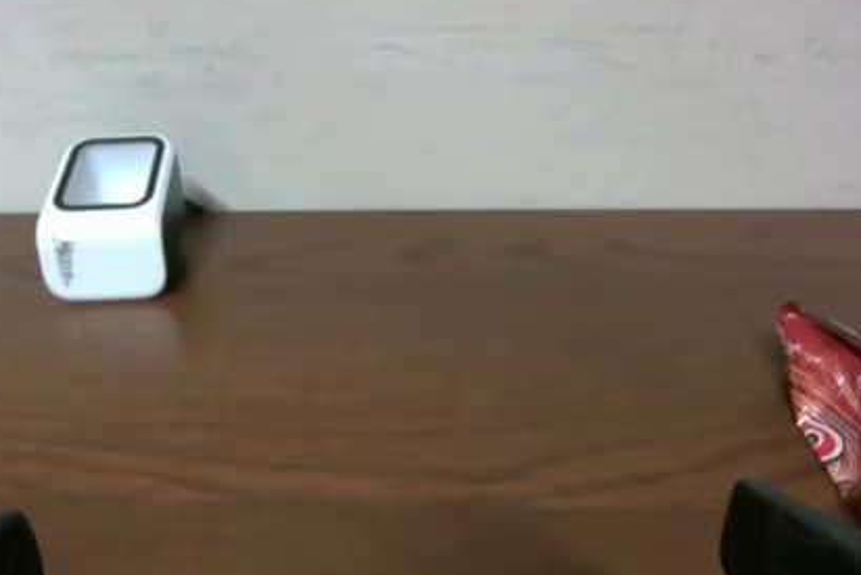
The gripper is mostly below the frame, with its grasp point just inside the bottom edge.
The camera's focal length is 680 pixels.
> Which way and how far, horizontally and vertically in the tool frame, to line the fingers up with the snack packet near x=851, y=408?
right 244 mm, down 114 mm
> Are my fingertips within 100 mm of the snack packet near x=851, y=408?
no
